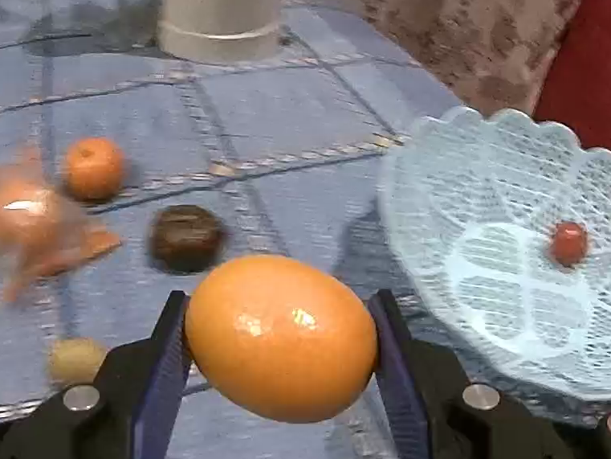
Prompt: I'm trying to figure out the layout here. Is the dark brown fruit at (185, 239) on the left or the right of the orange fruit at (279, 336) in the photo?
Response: left

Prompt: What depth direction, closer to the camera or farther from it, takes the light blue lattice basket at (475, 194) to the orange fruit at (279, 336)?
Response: closer

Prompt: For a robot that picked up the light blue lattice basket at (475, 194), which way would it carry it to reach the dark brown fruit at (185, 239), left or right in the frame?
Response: left

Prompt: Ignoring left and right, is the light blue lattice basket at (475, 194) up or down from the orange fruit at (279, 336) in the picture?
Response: up

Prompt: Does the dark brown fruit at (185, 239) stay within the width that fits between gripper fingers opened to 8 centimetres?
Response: yes

